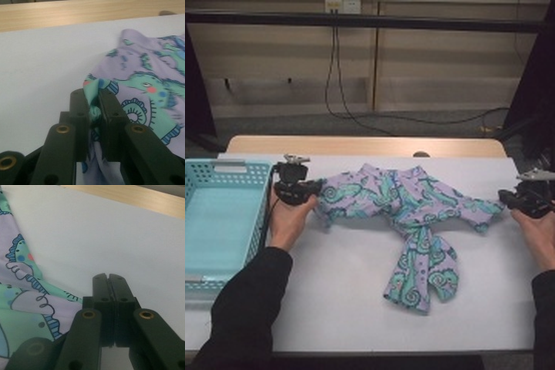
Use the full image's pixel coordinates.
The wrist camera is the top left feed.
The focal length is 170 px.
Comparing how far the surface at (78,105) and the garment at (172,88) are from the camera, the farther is the garment at (172,88).
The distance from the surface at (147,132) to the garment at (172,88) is 14 cm.
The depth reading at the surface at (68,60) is 20 cm.
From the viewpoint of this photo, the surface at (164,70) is 21 cm away.
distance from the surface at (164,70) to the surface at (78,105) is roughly 16 cm
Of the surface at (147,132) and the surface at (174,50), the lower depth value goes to the surface at (147,132).
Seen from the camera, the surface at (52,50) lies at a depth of 21 cm.
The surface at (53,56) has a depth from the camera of 20 cm.
